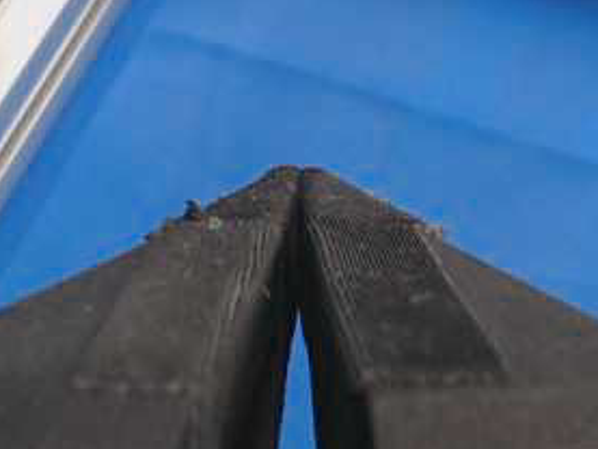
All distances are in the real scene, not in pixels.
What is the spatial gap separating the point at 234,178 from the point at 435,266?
18.4cm

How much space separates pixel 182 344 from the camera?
88 millimetres

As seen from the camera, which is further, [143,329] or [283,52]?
[283,52]

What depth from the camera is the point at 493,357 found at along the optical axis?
3.32 inches

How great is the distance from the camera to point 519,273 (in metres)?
0.28

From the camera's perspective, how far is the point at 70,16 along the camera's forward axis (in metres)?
0.28

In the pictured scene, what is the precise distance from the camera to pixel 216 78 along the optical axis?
30.5 centimetres

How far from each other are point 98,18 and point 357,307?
0.22 metres

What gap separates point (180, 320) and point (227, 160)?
19.9cm

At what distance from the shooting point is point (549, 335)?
8.8cm

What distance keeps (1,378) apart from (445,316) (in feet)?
0.10

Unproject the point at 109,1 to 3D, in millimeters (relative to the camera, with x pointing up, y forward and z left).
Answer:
(50, 307, 43)

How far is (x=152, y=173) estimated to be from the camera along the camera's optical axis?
0.944ft

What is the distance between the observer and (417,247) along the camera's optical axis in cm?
11.4

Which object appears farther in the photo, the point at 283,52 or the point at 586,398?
the point at 283,52

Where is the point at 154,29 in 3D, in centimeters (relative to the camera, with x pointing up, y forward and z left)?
(4.5, 31.3, 3.3)

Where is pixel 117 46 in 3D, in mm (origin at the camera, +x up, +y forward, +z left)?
(40, 309, 41)

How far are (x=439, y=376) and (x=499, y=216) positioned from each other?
0.21 metres

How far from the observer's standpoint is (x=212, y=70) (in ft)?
1.01
